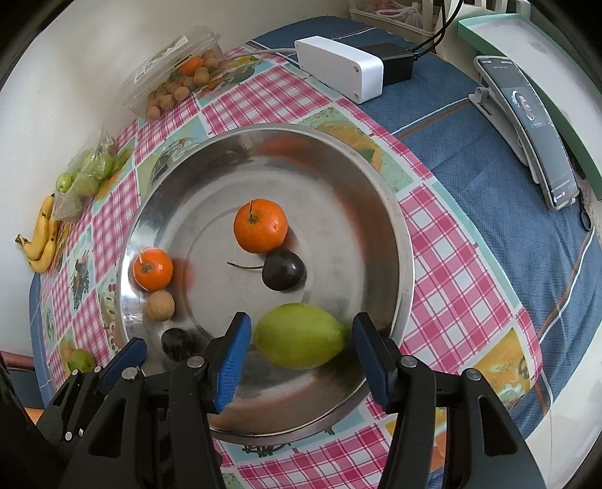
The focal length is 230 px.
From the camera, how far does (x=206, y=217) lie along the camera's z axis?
190 mm

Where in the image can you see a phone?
[531,124]

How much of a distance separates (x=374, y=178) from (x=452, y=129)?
0.412 feet

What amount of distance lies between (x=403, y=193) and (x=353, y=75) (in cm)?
12.3

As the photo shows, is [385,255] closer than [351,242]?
Yes

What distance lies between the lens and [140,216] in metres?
0.174

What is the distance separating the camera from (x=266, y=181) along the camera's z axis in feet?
0.590

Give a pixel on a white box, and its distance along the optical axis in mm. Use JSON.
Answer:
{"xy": [338, 69], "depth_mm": 166}

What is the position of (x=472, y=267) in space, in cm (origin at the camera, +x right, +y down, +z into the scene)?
(11.9, 0.6, 12.8)

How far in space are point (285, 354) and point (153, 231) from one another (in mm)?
167

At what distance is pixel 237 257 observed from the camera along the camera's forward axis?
0.173 meters

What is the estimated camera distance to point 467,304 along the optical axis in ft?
0.404

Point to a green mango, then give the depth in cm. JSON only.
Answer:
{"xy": [298, 340], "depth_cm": 11.2}

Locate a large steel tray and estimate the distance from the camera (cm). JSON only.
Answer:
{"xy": [391, 210], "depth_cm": 11.9}

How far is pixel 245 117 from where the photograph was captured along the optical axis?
0.703 ft

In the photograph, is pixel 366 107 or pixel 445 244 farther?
pixel 366 107

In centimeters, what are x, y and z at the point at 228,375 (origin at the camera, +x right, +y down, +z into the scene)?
(-2.7, 4.4, 7.6)

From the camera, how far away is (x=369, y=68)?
0.471 ft

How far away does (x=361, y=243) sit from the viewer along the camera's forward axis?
14.5cm

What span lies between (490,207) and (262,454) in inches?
10.26
